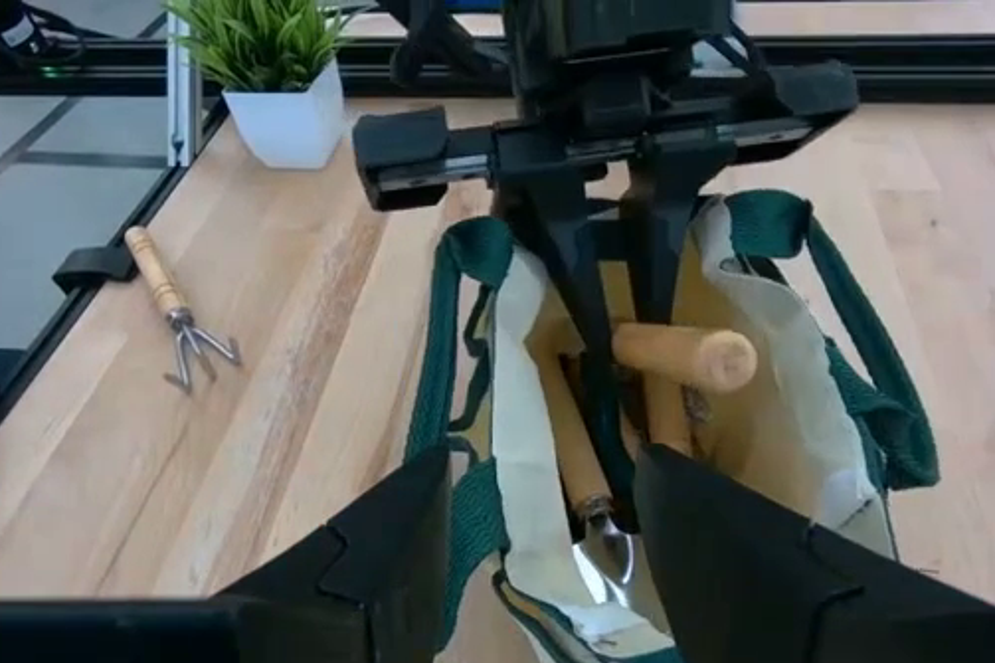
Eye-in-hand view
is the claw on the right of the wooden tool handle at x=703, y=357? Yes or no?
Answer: no
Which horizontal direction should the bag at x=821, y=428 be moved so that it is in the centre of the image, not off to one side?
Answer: left
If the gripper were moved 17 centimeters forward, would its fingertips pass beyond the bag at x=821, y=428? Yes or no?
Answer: yes
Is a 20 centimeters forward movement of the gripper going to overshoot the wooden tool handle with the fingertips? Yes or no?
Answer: yes
